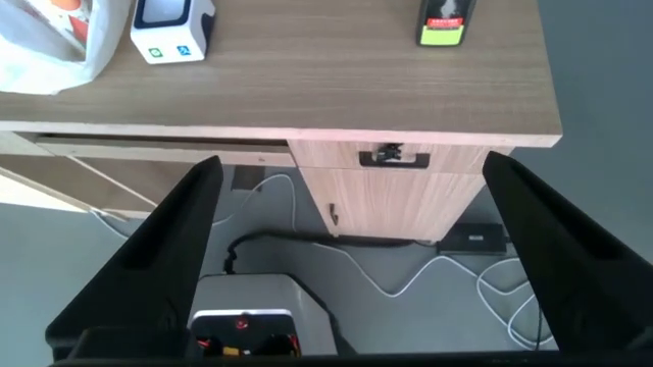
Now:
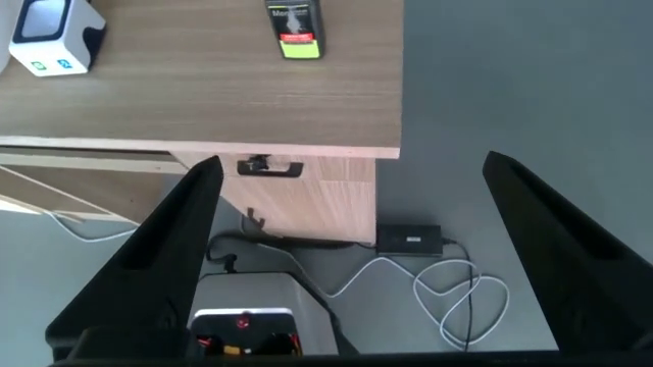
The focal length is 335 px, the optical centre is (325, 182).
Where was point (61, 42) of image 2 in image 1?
[187, 27]
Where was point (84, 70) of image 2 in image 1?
[201, 57]
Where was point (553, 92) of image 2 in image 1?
[606, 90]
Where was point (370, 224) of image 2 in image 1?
[450, 221]
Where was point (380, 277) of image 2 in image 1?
[440, 276]
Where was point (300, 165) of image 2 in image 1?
[427, 156]
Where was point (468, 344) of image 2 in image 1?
[539, 344]
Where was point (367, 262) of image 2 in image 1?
[428, 261]
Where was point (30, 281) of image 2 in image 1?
[77, 281]
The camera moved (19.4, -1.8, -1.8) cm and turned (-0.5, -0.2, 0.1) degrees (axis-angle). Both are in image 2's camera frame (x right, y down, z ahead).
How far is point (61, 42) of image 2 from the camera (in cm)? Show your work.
Match in image 1: (187, 27)
Lens distortion: small
Corrected for the turn = (187, 27) rotated by (0.5, 0.2, -0.1) degrees = (188, 24)
Parallax in x = 188 - 61 = 127 px
Pixels from centre = 188 - 325 = -137 px
Depth = (focal length × move right - pixels from centre × move ahead) / parallax = (335 × 19.4 - (-137) × (-1.8)) / 127 = (6499 - 246.6) / 127 = 6252.4 / 127 = 49.2 cm
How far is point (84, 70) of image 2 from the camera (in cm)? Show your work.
Match in image 1: (201, 57)
Lens distortion: small
Corrected for the turn = (201, 57) rotated by (0.5, 0.2, -0.1) degrees = (202, 54)
Parallax in x = 202 - 84 = 118 px
Pixels from centre = 202 - 325 = -123 px
Depth = (focal length × move right - pixels from centre × move ahead) / parallax = (335 × 19.4 - (-123) × (-1.8)) / 118 = (6499 - 221.4) / 118 = 6277.6 / 118 = 53.2 cm
